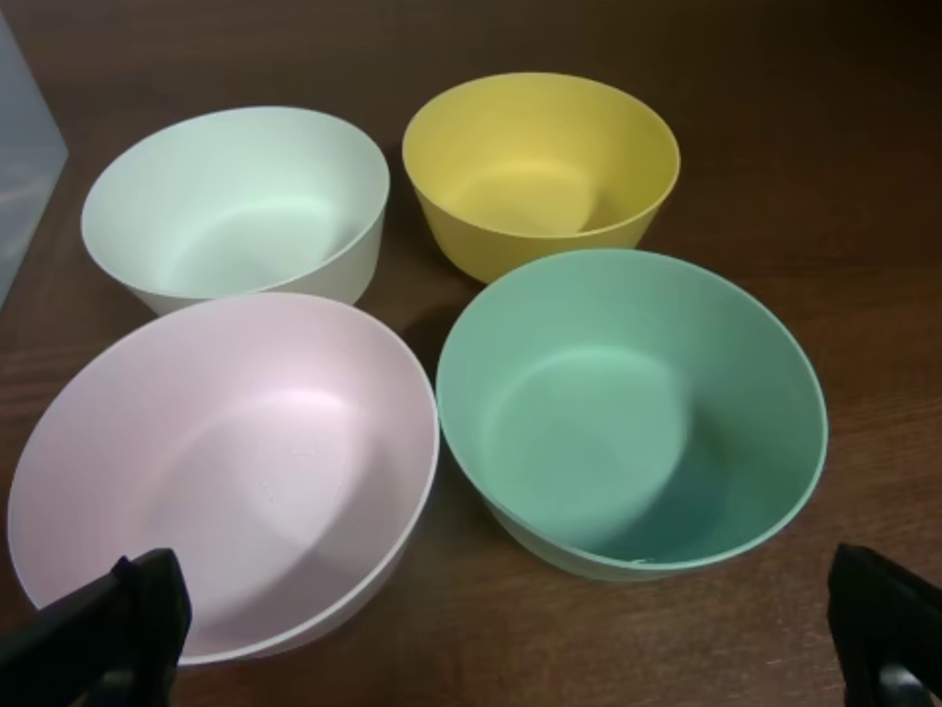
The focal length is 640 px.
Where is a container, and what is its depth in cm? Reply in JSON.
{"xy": [234, 209], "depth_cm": 30.7}
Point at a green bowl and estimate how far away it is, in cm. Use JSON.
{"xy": [630, 405], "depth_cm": 24.8}
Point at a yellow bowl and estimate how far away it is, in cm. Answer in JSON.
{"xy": [540, 154], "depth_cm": 33.6}
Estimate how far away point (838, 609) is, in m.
0.09
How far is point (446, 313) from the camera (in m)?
0.28
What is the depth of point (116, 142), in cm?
35.9
